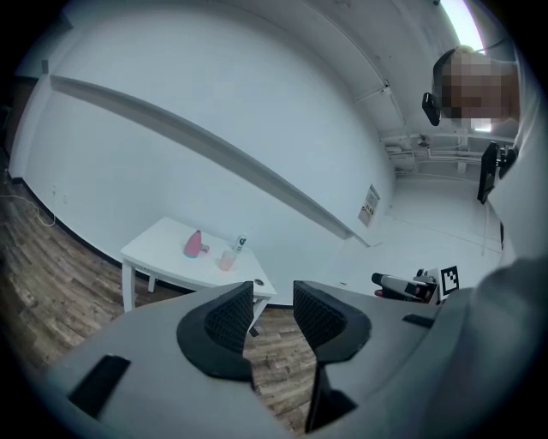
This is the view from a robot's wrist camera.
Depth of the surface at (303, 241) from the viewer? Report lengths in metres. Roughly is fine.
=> 1.49 metres
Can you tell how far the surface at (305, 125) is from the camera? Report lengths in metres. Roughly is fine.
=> 1.03 metres
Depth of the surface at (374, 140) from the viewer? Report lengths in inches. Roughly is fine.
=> 58 inches
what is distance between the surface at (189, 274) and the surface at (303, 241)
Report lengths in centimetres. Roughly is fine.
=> 122 centimetres
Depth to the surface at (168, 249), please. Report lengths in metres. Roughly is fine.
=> 0.54 metres
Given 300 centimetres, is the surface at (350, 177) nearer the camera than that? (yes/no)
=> yes
